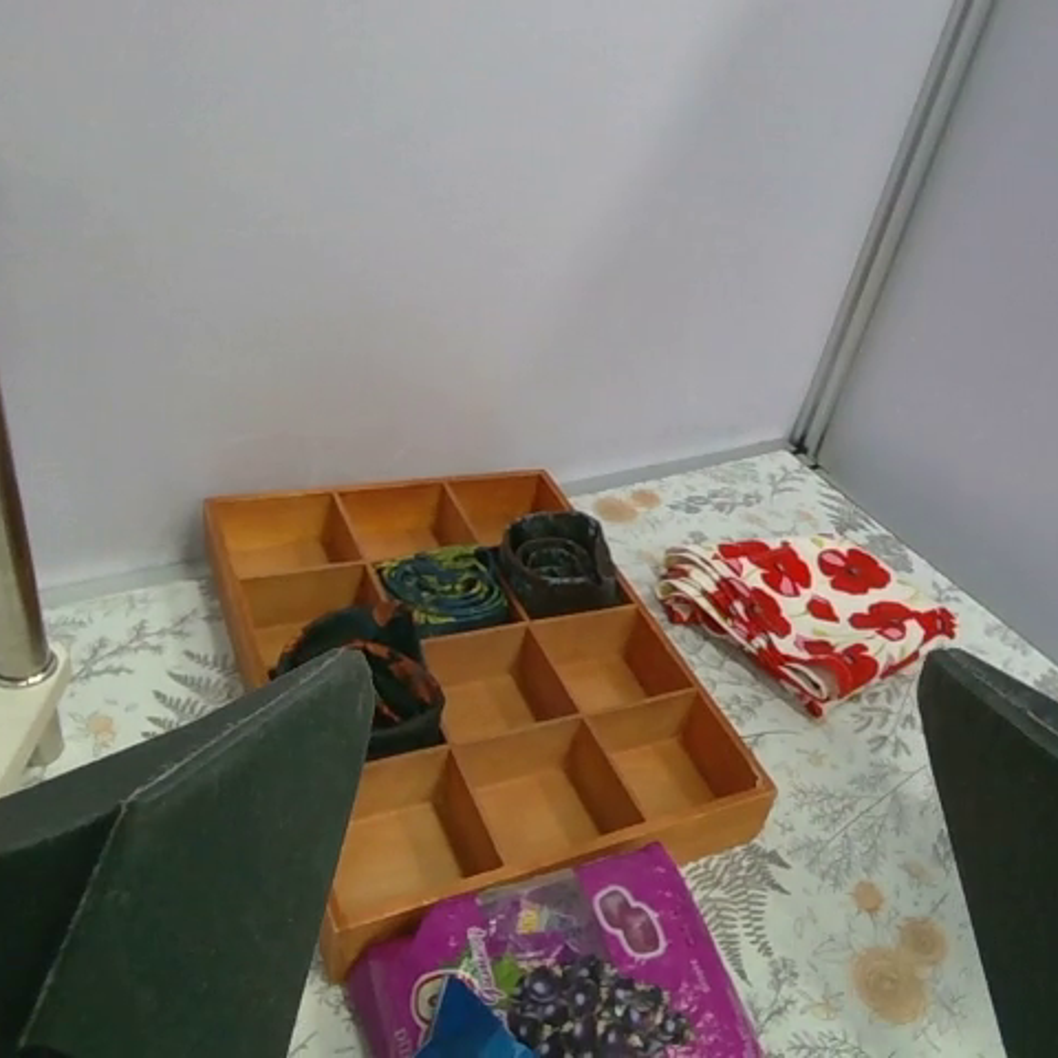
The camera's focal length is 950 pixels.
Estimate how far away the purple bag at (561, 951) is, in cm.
44.5
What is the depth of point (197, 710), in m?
0.57
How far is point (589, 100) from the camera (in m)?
0.66
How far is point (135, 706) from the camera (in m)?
0.56
